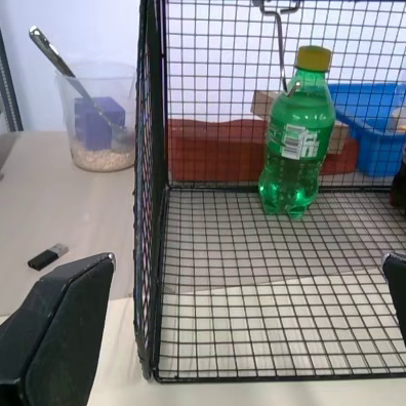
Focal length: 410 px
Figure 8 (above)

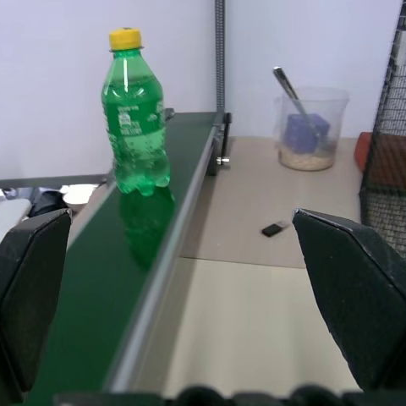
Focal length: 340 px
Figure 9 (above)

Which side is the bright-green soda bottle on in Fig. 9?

Left.

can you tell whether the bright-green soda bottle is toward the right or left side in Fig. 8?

Right.

